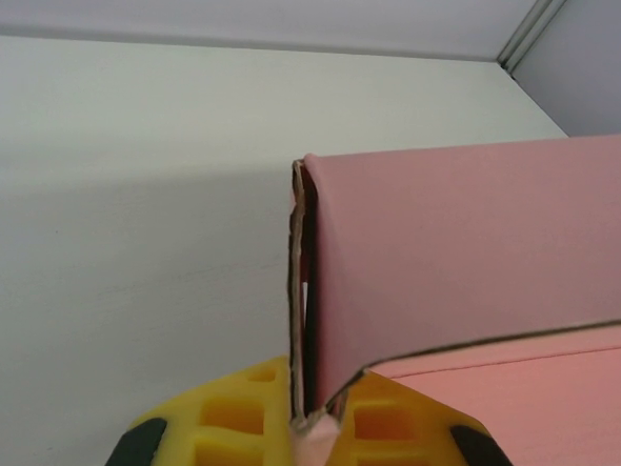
The surface at <219, 114> is how far from the camera? Answer in a sentence.
The distance from the camera to the surface at <219, 114> comes out to 0.385 m.
Give me the range from the camera to the surface at <368, 89>. Answer in a sentence.
The distance between the lens and the surface at <368, 89> is 0.492 m.
Say how far the surface at <22, 139> is from the surface at <26, 125>. Answer in a sentence.
As the crow flies, the surface at <22, 139> to the surface at <26, 125> is 0.015 m.
in the picture how much farther away the surface at <298, 74> is than the surface at <272, 238>
Answer in a sentence.
In this image, the surface at <298, 74> is behind the surface at <272, 238> by roughly 0.146 m.
What is the distance between the camera and the surface at <181, 287>? Answer in a sentence.
The depth of the surface at <181, 287> is 0.273 m.
What is the Euclidean distance between the surface at <219, 114> and the surface at <181, 287>? Answer in a sentence.
The distance of the surface at <219, 114> from the surface at <181, 287> is about 0.185 m.
Between the surface at <368, 89> and the surface at <272, 238>, how far is it? Answer in a sentence.
The distance separating the surface at <272, 238> and the surface at <368, 89> is roughly 0.266 m.
How far does the camera sit from the surface at <22, 139>? Answer in a sentence.
The surface at <22, 139> appears at a camera distance of 0.302 m.
